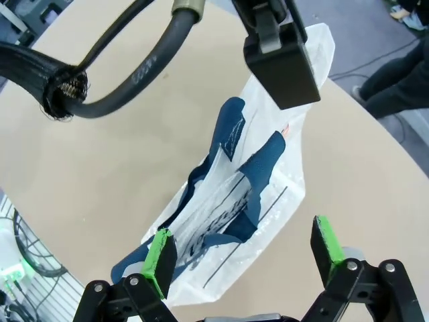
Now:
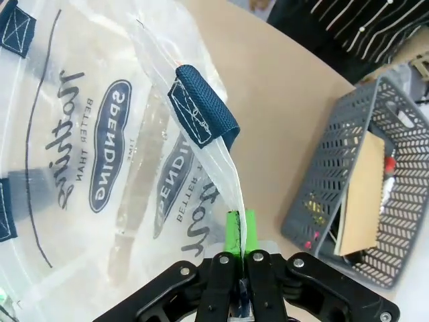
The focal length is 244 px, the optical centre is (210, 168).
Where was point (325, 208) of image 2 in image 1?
hidden
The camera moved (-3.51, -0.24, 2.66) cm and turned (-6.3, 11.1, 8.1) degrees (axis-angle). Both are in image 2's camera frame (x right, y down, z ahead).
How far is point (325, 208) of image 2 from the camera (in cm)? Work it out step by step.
Same point in image 1: hidden, so can't triangulate
Estimated depth ≈ 28.2 cm
